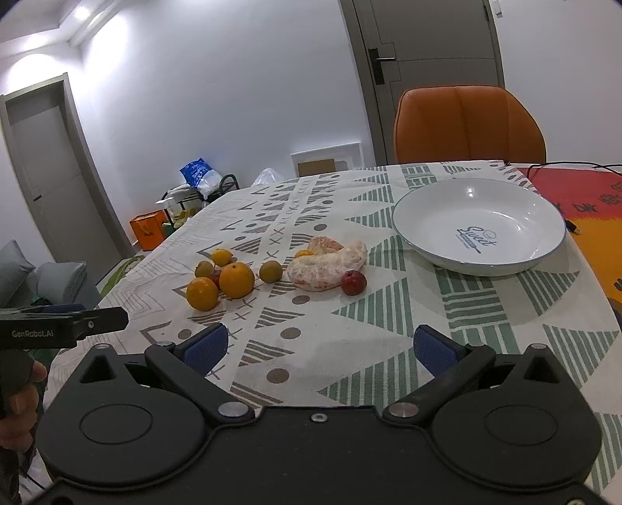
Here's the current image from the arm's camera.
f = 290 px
(1) Tell me the width of the red fruit at (354, 282) in the real world. In centimeters, please.
Solution: Around 2.6 cm.
(2) How much distance separates the camera from the peeled citrus at (327, 264) in centimeters?
Solution: Around 30.5 cm.
(3) How far is the green fruit at (270, 271) located from the white bowl at (479, 227) in centimeters?
Solution: Around 25.9 cm.
(4) Could you tell me how far apart the small yellow fruit at (303, 253) and the peeled citrus at (327, 264) really are in centimeters?
Solution: Around 4.1 cm.
(5) The red fruit at (354, 282) or the green fruit at (270, 271): which one is farther away from the camera?
Solution: The green fruit.
